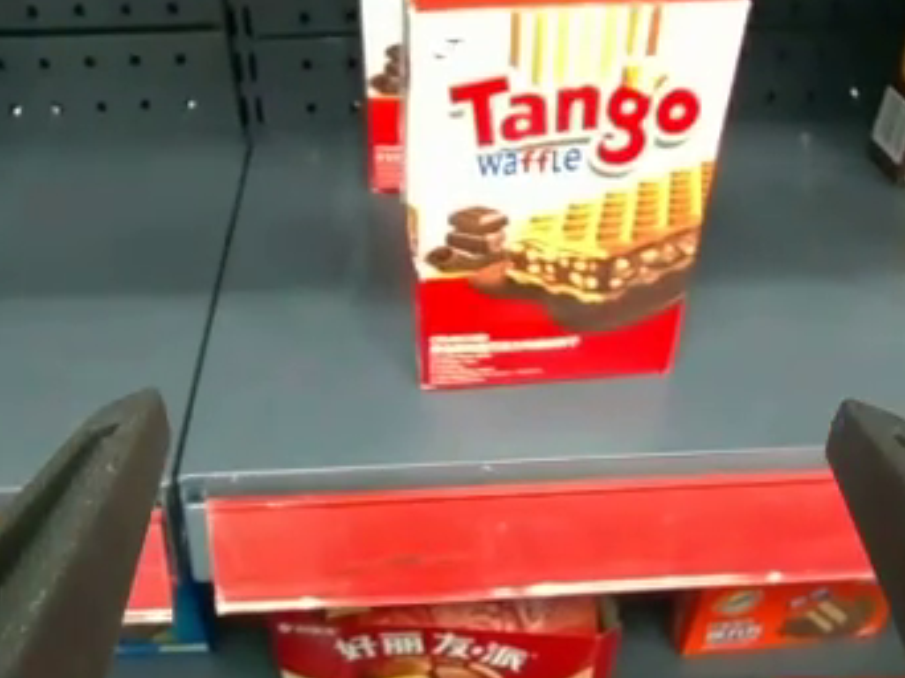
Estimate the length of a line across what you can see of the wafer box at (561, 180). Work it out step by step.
True size: about 10.0 cm
Opposite edges: (403, 180), (713, 180)
Size in pixels = 713 - 403 = 310 px
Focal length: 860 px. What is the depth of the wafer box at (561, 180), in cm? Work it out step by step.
Depth = focal length * true size / size in pixels = 860 * 10.0 / 310 = 27.7 cm
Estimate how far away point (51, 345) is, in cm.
34.3
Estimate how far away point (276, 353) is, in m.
0.338
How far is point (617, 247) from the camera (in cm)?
29.1
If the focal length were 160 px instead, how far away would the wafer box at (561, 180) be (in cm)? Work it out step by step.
Depth = focal length * true size / size in pixels = 160 * 10.0 / 310 = 5.2 cm
